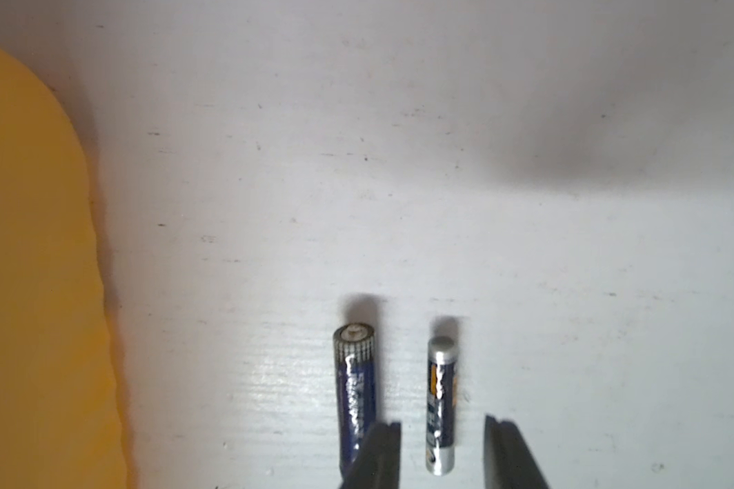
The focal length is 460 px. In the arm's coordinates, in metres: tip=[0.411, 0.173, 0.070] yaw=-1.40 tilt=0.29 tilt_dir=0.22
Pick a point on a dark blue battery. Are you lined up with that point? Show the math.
Dark blue battery: at (355, 338)
Spot straight below the gripper: (439, 318)
Gap right in the image ~ -0.026 m
Gap up in the image ~ -0.002 m
Image right, in the arm's axes = (cos(yaw), sin(yaw)) = (cos(-1.40), sin(-1.40)) = (0.170, -0.985)
Image up, in the arm's axes = (-sin(yaw), cos(yaw)) = (0.985, 0.170)
Move = gap right * image right + gap up * image up = -0.026 * (0.170, -0.985) + (-0.002) * (0.985, 0.170) = (-0.006, 0.025) m
Goal = tip + move = (0.411, 0.173) + (-0.006, 0.025) = (0.405, 0.198) m
Distance to move = sqrt((-0.006)**2 + 0.025**2) = 0.026 m
Lined up (within 0.02 m)? 0.026 >= 0.02, so no
